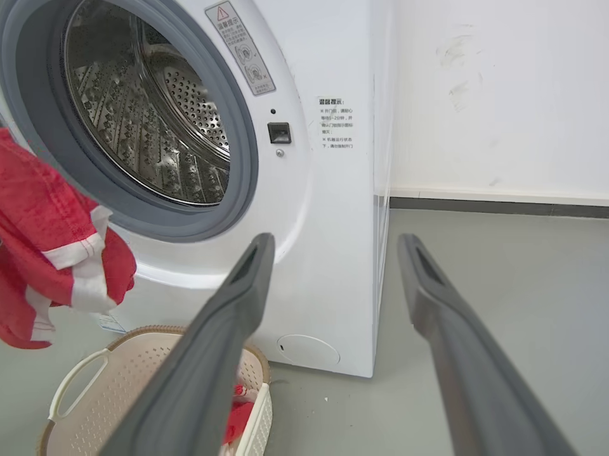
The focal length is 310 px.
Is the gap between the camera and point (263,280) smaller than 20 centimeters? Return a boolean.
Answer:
true
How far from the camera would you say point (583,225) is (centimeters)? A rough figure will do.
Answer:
82
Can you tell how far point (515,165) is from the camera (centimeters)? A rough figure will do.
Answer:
82
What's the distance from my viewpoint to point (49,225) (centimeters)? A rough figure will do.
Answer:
29
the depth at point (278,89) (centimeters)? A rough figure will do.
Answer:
30
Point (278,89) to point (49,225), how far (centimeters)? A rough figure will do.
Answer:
24
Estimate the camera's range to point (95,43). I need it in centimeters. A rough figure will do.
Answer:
52
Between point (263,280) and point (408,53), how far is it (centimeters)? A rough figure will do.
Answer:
85
